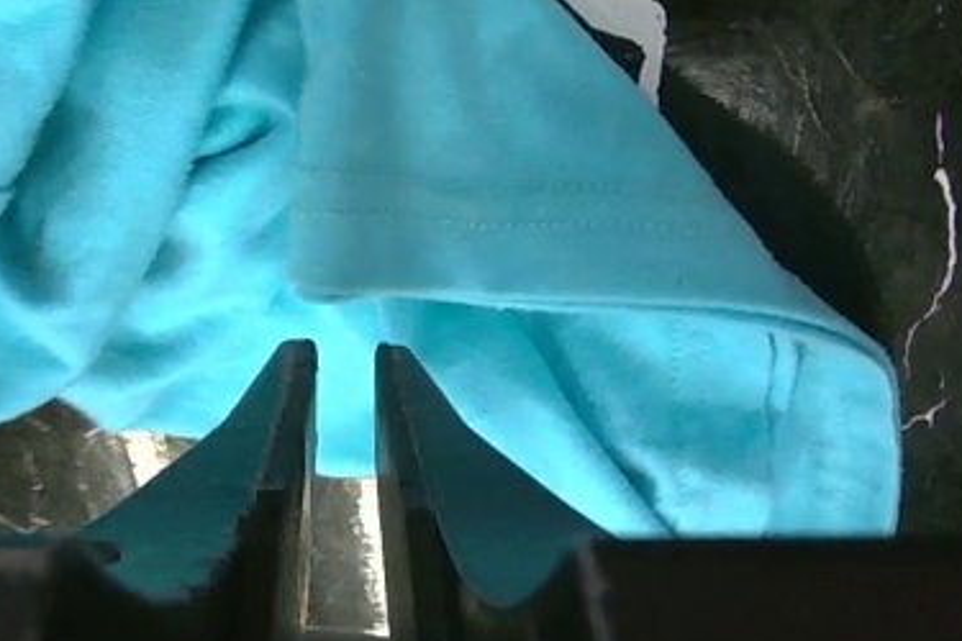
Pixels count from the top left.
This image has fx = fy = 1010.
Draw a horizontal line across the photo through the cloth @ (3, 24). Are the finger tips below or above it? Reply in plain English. The finger tips appear below the cloth @ (3, 24) in the photo.
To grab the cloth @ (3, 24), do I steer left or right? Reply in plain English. Horizontally, the cloth is offset from the gripper to the left.
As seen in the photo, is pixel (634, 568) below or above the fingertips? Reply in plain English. Pixel (634, 568) appears below the fingertips in the photo.
